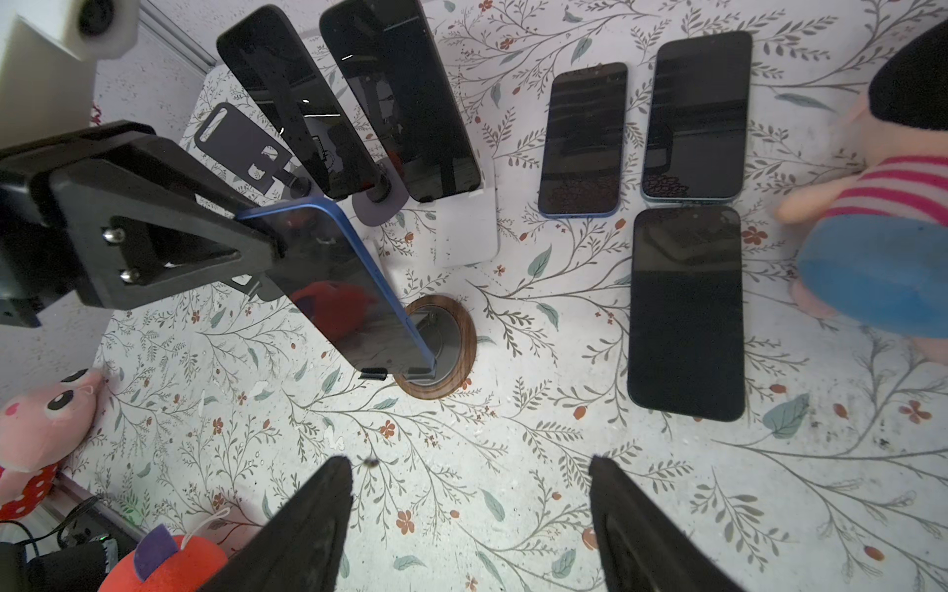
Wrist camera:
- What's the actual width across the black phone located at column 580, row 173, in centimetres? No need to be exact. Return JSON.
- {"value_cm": 7}
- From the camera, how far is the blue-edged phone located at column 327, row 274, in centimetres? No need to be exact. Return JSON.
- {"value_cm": 19}
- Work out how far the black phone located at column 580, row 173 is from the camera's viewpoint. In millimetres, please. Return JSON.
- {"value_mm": 304}
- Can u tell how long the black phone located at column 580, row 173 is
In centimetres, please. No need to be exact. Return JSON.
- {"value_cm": 15}
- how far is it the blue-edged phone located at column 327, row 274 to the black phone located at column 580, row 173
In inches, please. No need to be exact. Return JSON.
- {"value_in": 9}
